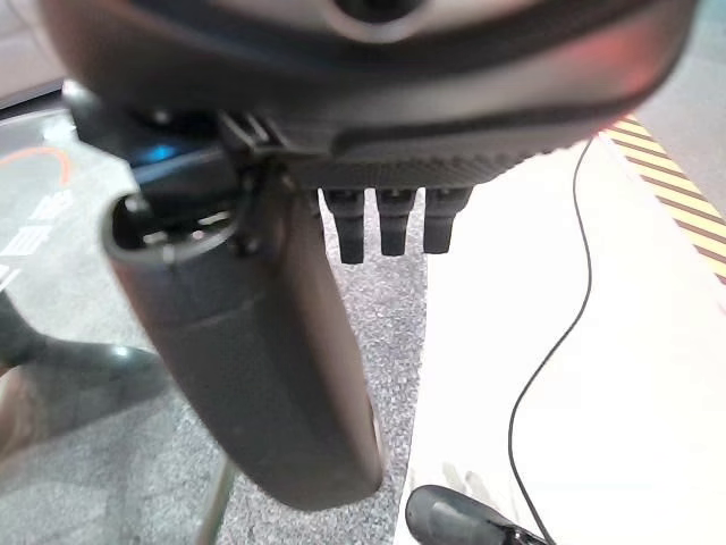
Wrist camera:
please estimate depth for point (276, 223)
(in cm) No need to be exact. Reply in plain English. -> The z-distance from the camera to point (276, 223) is 5 centimeters.
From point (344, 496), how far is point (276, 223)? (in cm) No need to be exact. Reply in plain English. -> Between point (344, 496) and point (276, 223), the distance is 7 centimeters.
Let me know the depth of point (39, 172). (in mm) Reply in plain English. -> Point (39, 172) sits 223 millimeters from the camera.
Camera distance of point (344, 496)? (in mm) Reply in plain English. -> From where the picture was taken, point (344, 496) is about 86 millimeters away.
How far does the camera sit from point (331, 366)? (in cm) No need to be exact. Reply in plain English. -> Looking through the camera, point (331, 366) is about 7 centimeters away.
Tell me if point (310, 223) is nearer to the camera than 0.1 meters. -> yep
